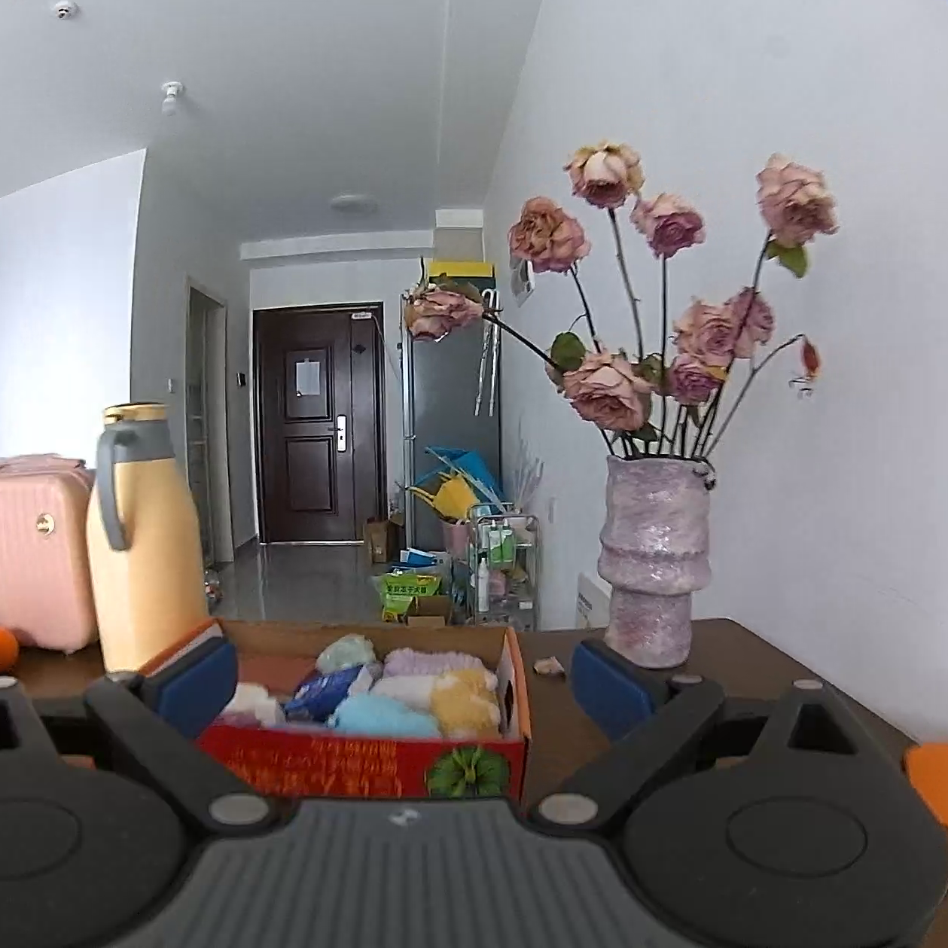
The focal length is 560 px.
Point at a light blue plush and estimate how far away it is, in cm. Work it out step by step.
Position in the image: (379, 716)
Endpoints: (335, 712), (434, 718)
Size in the image = √((434 - 335)² + (718 - 712)²) = 99 px
Real size ≈ 7.6 cm
Distance = focal length · real size / size in the image = 560 · 7.6 / 99 = 43.0 cm
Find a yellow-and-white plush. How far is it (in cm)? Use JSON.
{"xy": [465, 696], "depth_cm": 44.3}
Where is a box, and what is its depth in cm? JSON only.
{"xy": [364, 760], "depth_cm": 35.6}
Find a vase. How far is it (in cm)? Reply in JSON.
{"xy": [657, 564], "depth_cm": 56.3}
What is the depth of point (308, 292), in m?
4.73
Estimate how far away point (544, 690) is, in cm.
55.9
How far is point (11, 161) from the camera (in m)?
2.15
